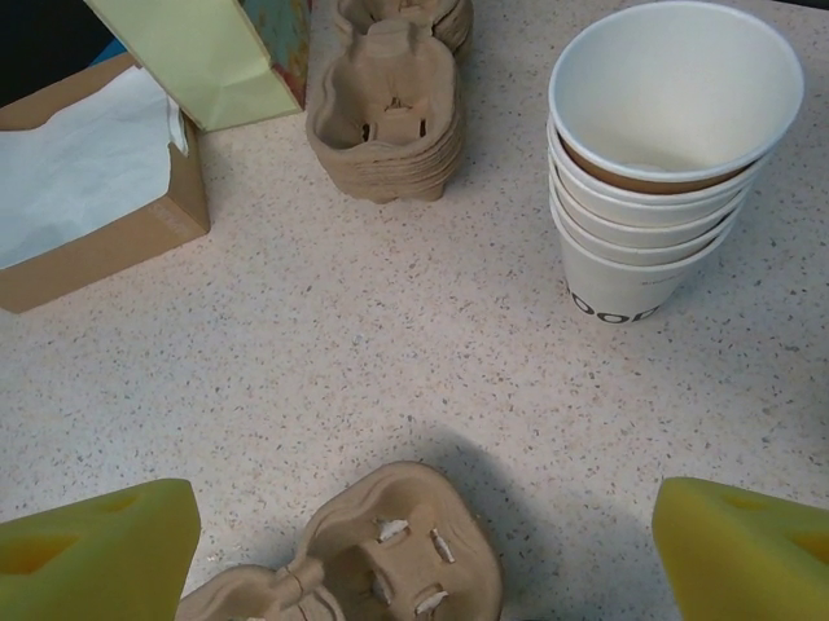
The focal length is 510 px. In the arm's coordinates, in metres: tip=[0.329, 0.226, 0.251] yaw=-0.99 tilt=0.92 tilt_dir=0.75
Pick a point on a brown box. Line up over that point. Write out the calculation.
Brown box: pixel (176, 219)
Spot straight below the gripper: (505, 537)
Error right in the picture ≈ -0.253 m
Error up in the picture ≈ 0.246 m
Picture right, in the arm's axes = (cos(yaw), sin(yaw)) = (cos(-0.99), sin(-0.99)) = (0.549, -0.836)
Picture up, in the arm's axes = (-sin(yaw), cos(yaw)) = (0.836, 0.549)
Move = error right · picture right + error up · picture up = -0.253 · (0.549, -0.836) + 0.246 · (0.836, 0.549) = (0.067, 0.347) m
New position = tip + move = (0.329, 0.226) + (0.067, 0.347) = (0.396, 0.573) m
Distance to move = √(0.067² + 0.347²) = 0.353 m
Lined up to begin with (within 0.02 m)? 0.353 ≥ 0.02, so no
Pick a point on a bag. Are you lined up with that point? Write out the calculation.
Bag: pixel (228, 58)
Spot straight below the gripper: (505, 537)
Error right in the picture ≈ -0.198 m
Error up in the picture ≈ 0.371 m
Picture right, in the arm's axes = (cos(yaw), sin(yaw)) = (cos(-0.99), sin(-0.99)) = (0.549, -0.836)
Picture up, in the arm's axes = (-sin(yaw), cos(yaw)) = (0.836, 0.549)
Move = error right · picture right + error up · picture up = -0.198 · (0.549, -0.836) + 0.371 · (0.836, 0.549) = (0.201, 0.369) m
New position = tip + move = (0.329, 0.226) + (0.201, 0.369) = (0.530, 0.595) m
Distance to move = √(0.201² + 0.369²) = 0.420 m
Lined up (within 0.02 m)? 0.420 ≥ 0.02, so no
